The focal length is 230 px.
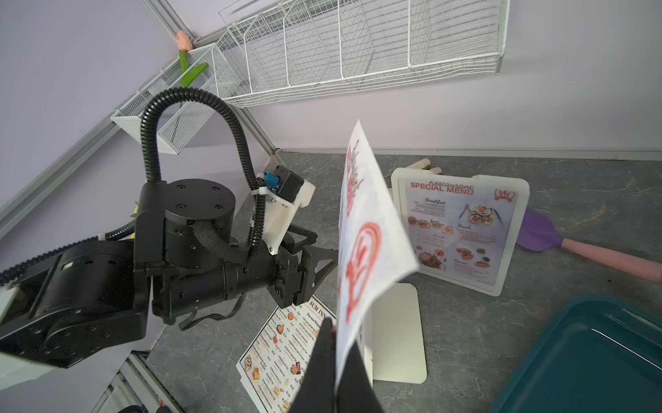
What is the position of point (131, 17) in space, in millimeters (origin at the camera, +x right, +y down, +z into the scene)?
(-485, -412, 557)

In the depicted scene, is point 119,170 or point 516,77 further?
point 119,170

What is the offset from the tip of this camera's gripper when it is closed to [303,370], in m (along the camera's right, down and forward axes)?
(-0.057, 0.252, 0.348)

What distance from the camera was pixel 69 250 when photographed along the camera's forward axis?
0.579ft

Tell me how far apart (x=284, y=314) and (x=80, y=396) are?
0.544 m

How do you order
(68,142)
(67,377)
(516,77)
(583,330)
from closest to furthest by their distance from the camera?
(583,330) → (516,77) → (68,142) → (67,377)

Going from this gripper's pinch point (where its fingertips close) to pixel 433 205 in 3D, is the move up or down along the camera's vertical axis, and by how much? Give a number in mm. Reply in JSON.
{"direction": "up", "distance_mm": 44}

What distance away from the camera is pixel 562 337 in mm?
332

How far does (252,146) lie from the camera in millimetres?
865

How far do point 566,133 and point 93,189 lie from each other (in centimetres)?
102.0

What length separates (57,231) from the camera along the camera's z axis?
490 millimetres

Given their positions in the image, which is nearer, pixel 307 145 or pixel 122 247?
pixel 122 247

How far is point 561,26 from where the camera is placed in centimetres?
35.0

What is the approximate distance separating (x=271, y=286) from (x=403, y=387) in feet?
0.920

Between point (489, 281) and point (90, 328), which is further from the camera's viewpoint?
point (489, 281)

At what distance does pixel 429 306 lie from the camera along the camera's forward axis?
0.421m

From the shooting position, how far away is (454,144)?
571 mm

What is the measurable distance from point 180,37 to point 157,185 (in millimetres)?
626

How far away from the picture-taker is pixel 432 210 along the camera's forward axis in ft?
1.153

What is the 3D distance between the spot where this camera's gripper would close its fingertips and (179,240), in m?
0.139

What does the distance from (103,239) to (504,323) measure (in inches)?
20.47

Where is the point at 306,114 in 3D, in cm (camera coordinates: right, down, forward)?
(-7.9, -24.4, 70.4)

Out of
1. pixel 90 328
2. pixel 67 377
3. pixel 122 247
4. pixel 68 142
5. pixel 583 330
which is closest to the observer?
pixel 90 328

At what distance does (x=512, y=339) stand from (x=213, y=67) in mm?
833

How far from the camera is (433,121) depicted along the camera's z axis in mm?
548

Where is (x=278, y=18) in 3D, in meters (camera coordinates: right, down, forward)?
(-0.117, -0.363, 0.493)

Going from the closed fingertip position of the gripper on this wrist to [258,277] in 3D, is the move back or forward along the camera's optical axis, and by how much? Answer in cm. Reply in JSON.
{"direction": "forward", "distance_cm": 15.0}
